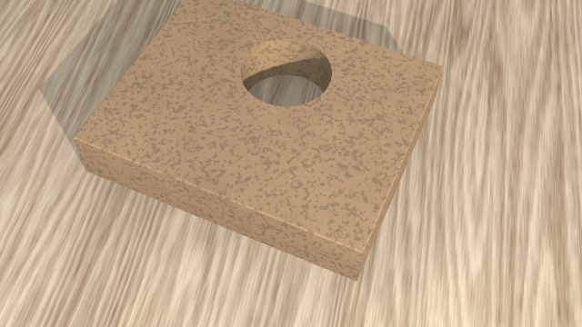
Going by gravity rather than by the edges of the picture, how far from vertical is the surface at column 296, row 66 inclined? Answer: 0 degrees
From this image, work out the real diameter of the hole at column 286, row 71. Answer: 4 cm
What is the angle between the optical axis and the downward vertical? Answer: 35 degrees
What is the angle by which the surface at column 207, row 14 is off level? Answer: 0 degrees
